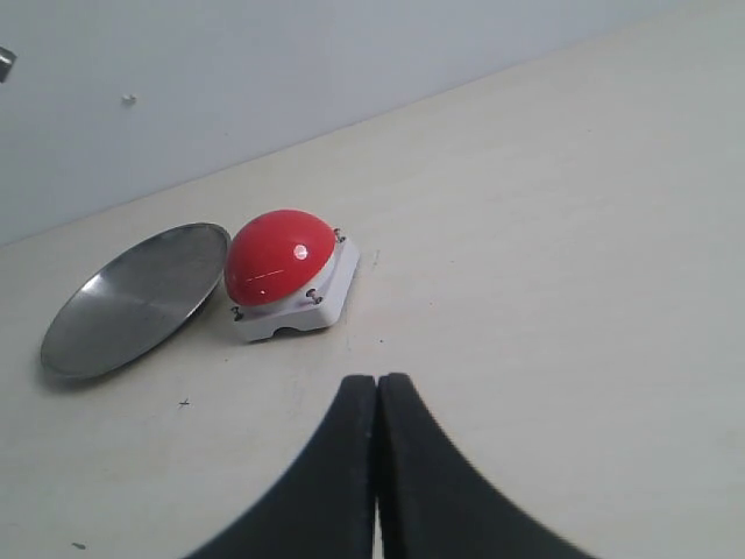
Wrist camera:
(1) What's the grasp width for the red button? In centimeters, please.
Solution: 8.7 cm
